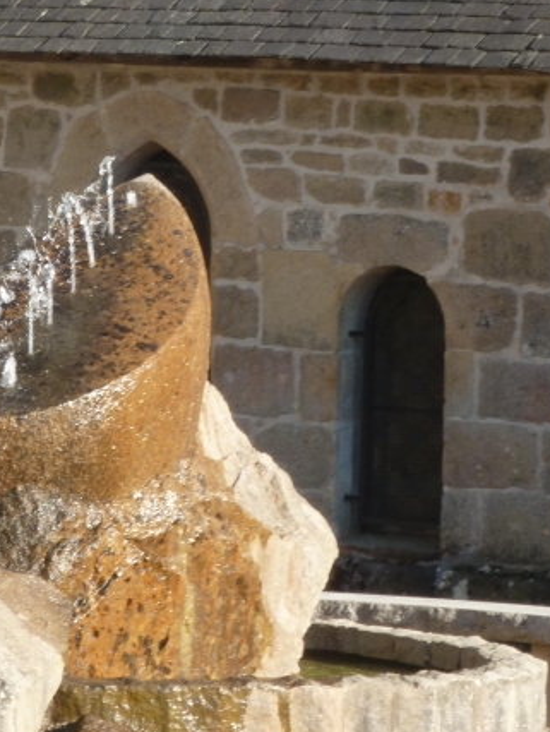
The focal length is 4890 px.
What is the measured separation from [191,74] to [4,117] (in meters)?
1.54

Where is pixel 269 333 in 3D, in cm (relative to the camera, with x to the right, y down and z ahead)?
(-3, -17, 2564)

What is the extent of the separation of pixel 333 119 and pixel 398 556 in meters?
2.28

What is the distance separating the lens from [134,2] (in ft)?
83.6

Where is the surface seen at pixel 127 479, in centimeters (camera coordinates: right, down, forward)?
(-52, 40, 1734)

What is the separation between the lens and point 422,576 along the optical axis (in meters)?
24.7

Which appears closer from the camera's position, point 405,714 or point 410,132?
point 405,714

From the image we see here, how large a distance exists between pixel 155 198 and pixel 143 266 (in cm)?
81

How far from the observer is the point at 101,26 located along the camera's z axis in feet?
82.9

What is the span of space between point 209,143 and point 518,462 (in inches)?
103

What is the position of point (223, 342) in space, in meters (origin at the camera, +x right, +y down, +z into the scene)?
(-0.27, -0.13, 25.86)

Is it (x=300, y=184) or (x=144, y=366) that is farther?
(x=300, y=184)

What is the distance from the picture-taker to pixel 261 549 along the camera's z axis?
18026 mm

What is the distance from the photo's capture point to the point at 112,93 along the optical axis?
86.0ft

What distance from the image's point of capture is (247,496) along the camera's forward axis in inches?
726

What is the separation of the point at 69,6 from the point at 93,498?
874 cm

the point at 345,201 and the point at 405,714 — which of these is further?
the point at 345,201

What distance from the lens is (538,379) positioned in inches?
961

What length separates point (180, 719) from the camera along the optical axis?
54.1 feet

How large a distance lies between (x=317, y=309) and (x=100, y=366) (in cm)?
795

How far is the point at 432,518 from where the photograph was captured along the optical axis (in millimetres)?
25901
